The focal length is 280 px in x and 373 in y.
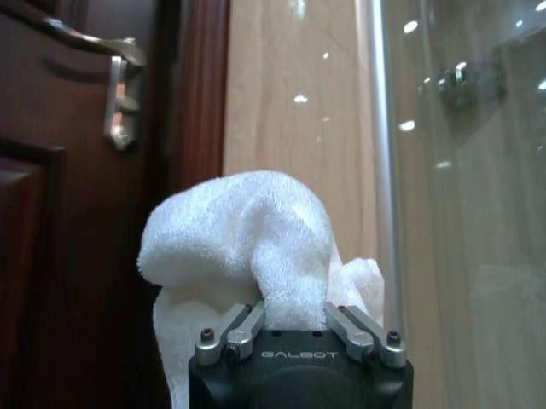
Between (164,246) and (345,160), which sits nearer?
(164,246)

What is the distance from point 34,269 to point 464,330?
0.77m

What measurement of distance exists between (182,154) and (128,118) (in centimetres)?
12.5

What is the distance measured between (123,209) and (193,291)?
0.898 feet

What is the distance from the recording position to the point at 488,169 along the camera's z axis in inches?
24.34

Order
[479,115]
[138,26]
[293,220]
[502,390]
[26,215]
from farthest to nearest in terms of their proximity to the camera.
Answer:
[479,115]
[502,390]
[138,26]
[26,215]
[293,220]

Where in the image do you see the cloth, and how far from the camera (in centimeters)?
[242,246], 19.3 centimeters

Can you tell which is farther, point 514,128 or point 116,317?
point 514,128

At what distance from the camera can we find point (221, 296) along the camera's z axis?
203mm

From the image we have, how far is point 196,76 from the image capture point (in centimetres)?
40.6

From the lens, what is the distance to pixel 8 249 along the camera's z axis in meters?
0.34

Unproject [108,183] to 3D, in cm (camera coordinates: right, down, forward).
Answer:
(-25.2, -2.6, 41.2)

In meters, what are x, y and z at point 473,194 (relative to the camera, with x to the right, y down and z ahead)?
(0.438, -0.021, 0.631)

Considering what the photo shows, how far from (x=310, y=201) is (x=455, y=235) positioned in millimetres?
591

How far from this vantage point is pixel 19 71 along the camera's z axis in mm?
359

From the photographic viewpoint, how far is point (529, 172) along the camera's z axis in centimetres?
56.8

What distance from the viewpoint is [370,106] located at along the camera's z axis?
0.81m

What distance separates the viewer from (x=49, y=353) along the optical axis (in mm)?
348
